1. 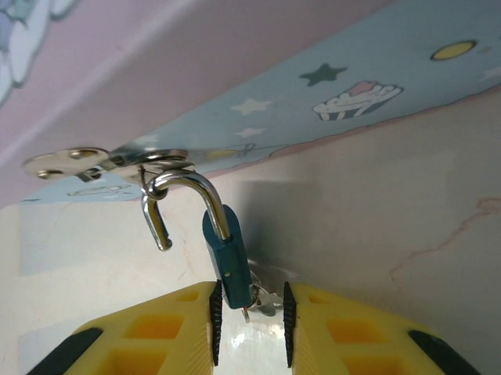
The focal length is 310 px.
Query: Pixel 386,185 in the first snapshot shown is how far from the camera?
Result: 86 mm
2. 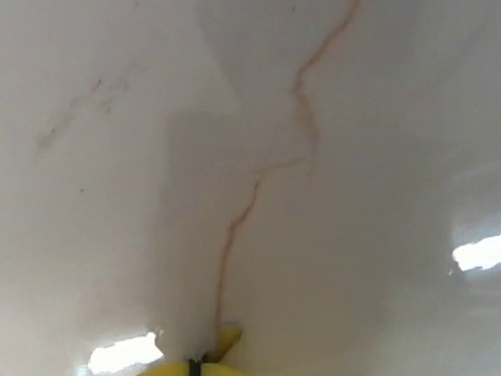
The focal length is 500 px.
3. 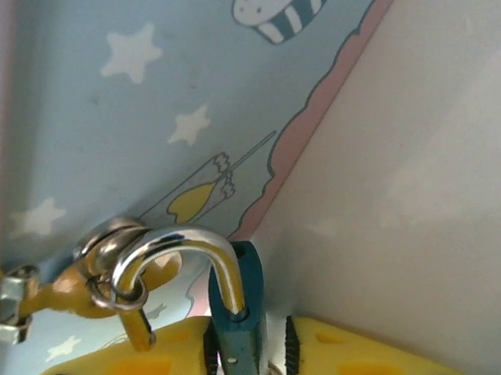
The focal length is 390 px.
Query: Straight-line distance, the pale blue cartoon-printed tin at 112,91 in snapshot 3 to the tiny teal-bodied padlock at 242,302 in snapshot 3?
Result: 46 mm
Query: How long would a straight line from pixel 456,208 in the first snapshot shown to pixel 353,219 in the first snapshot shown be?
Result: 26 mm
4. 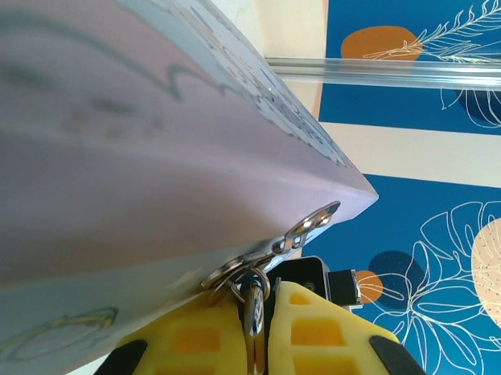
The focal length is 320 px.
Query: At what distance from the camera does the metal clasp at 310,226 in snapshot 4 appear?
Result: 102 mm
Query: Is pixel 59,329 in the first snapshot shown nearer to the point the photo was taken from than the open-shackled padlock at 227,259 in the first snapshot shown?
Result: No
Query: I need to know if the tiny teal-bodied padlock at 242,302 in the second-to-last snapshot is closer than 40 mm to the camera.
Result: No
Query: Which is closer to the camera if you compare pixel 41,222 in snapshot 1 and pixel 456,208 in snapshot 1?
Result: Pixel 456,208 in snapshot 1
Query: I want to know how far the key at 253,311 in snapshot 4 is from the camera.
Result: 70 mm
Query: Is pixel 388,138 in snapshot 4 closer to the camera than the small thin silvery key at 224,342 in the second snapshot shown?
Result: No
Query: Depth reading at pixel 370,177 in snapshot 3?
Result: 74 mm
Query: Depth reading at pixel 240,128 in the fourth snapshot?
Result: 69 mm
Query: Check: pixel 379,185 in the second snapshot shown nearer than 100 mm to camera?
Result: Yes
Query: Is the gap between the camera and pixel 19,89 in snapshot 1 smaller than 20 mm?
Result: No
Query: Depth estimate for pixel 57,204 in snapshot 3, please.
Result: 54 mm
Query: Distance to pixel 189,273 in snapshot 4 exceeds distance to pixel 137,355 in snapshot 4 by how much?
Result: 20 mm
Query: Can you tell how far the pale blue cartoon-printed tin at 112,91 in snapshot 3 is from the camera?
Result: 49 mm
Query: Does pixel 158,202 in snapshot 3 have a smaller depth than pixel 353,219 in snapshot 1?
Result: Yes
